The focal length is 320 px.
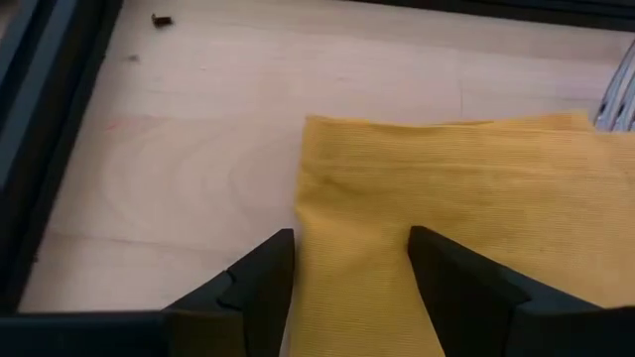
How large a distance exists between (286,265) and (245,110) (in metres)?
0.078

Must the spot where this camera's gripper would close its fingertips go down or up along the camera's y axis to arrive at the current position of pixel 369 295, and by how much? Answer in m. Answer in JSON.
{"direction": "down", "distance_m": 0.021}

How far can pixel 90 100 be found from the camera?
0.132m

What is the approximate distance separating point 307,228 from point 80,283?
8.2 cm

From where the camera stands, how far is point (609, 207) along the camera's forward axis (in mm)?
128

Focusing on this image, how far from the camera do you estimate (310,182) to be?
127 mm

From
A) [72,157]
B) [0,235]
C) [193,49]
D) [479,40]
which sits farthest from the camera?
[479,40]

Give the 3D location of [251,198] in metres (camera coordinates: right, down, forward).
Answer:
(-0.028, 0.007, 0.130)

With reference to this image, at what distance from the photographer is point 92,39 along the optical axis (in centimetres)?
13.9

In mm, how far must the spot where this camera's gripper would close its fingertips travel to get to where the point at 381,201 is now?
24

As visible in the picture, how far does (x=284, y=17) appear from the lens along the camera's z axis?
158mm

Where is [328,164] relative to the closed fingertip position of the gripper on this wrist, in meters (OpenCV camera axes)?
(-0.007, -0.026, 0.018)

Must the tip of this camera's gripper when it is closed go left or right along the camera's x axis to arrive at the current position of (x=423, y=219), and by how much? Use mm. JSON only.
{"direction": "right", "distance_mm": 30}

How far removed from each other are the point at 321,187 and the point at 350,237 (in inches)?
0.87

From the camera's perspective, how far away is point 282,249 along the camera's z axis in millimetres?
88

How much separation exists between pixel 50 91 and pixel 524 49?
0.729 ft

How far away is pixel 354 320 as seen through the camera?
0.363ft

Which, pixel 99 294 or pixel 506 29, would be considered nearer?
pixel 99 294

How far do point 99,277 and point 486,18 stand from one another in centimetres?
21.9

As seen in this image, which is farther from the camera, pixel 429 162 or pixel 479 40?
pixel 479 40

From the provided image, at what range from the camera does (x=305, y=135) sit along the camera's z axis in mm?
134

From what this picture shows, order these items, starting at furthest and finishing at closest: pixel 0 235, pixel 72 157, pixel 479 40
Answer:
pixel 479 40 → pixel 72 157 → pixel 0 235

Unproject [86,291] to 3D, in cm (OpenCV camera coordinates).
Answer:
(-8.2, 3.8, 11.1)

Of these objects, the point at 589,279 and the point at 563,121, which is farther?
the point at 563,121

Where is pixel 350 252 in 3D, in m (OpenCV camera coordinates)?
(0.011, 0.026, 0.117)

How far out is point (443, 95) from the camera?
157mm

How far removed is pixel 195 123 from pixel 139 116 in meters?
0.023
